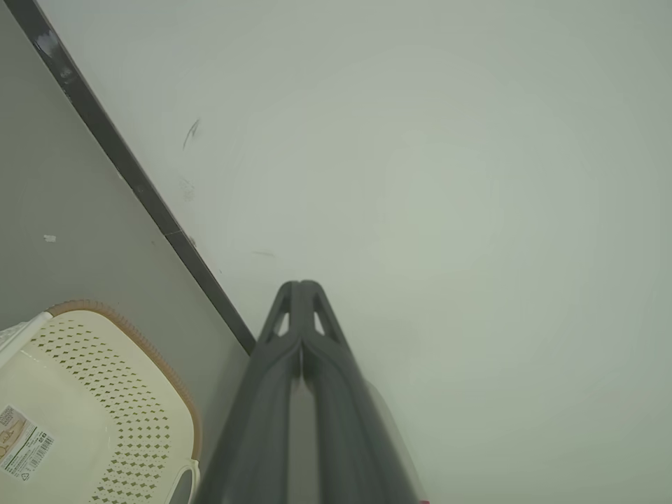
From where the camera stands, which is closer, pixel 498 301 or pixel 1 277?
pixel 1 277

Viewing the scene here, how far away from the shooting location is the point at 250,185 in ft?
1.92

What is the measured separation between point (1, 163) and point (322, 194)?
45.1 centimetres

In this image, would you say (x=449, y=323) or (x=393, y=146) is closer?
(x=393, y=146)

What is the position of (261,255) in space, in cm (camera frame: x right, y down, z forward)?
(-15.2, 0.9, 69.1)

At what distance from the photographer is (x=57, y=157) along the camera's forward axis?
464 mm

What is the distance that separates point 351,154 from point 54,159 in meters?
0.45

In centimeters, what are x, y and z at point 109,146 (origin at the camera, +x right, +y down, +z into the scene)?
(-39.2, -18.3, 55.2)

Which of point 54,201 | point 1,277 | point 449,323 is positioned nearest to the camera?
point 1,277

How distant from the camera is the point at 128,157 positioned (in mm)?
566

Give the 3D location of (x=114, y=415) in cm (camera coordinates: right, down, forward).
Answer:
(-31.2, 23.2, 45.5)

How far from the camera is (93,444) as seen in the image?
43.6 centimetres

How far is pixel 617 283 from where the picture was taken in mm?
626

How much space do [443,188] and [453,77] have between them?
0.17 meters

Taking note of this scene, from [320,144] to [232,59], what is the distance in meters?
0.17

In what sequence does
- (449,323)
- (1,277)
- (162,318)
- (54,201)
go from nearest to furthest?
(1,277), (54,201), (162,318), (449,323)

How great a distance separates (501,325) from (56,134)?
89.0 centimetres

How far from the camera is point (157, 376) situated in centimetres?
42.3

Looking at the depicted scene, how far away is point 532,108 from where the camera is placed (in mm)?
469

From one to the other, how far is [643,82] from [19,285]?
32.28 inches

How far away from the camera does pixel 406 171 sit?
54.5 cm

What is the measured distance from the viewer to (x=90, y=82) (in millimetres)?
484
